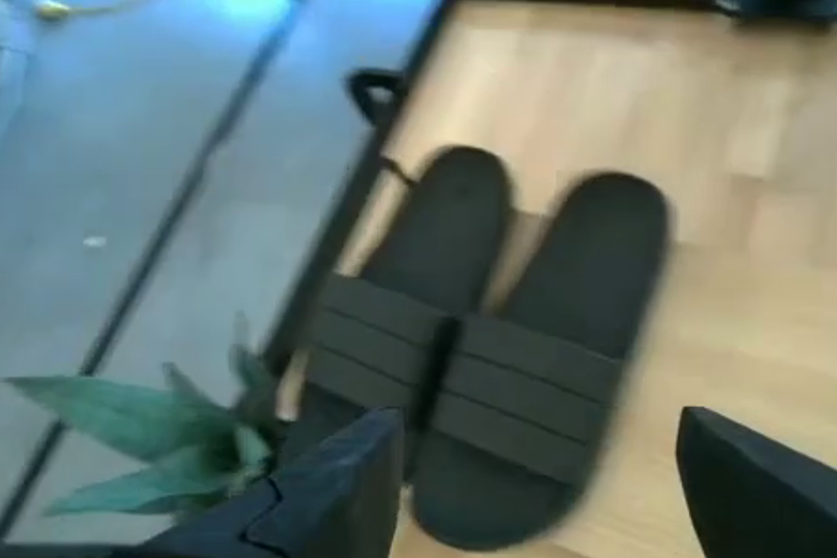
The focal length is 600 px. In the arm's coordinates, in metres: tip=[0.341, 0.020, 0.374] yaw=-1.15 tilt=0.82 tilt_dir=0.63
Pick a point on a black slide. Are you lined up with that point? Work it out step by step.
Black slide: pixel (510, 453)
Where the gripper would land, going straight down: (592, 555)
Gap right in the picture ≈ -0.035 m
Gap up in the picture ≈ 0.046 m
Picture right, in the arm's axes = (cos(yaw), sin(yaw)) = (cos(-1.15), sin(-1.15)) = (0.408, -0.913)
Picture up, in the arm's axes = (-sin(yaw), cos(yaw)) = (0.913, 0.408)
Move = gap right × picture right + gap up × picture up = -0.035 × (0.408, -0.913) + 0.046 × (0.913, 0.408) = (0.028, 0.051) m
Goal = tip + move = (0.341, 0.020) + (0.028, 0.051) = (0.369, 0.071) m
Distance to move = √(0.028² + 0.051²) = 0.058 m
Lined up (within 0.02 m)? 0.058 ≥ 0.02, so no
